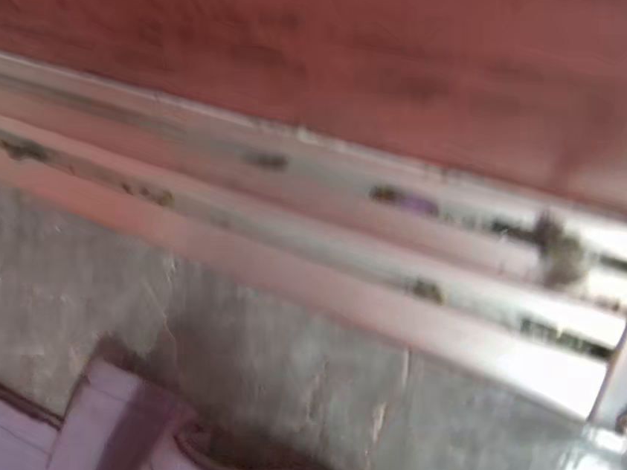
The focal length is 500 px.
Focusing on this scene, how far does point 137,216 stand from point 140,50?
0.076 meters

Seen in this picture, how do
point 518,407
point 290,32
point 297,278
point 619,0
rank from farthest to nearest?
point 297,278
point 518,407
point 290,32
point 619,0

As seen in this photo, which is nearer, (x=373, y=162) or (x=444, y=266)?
(x=444, y=266)

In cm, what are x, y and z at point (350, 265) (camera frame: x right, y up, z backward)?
(1.4, -1.4, -24.5)

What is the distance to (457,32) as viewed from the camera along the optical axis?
0.545ft

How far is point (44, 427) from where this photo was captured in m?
0.214

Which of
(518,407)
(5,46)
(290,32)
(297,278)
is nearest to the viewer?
(290,32)

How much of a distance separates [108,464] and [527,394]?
0.565 feet

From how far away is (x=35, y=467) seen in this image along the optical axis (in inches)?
8.30

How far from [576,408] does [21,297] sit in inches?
9.63

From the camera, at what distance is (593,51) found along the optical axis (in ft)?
0.524

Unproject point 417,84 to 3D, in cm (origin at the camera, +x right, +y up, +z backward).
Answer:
(3.2, 4.8, -20.1)

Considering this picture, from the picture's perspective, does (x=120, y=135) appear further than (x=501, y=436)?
Yes

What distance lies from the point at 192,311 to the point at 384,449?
0.094 metres

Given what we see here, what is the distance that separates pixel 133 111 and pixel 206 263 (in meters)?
0.119

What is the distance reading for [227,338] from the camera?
218 mm

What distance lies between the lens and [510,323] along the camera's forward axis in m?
0.237

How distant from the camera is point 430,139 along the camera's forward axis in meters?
0.244

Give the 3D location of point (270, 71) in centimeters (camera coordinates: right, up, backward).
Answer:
(-2.0, 6.4, -22.3)

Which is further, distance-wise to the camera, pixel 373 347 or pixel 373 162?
pixel 373 162

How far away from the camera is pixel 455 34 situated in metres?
0.168

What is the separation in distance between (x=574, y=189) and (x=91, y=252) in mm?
209

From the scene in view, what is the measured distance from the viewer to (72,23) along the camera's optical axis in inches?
9.22
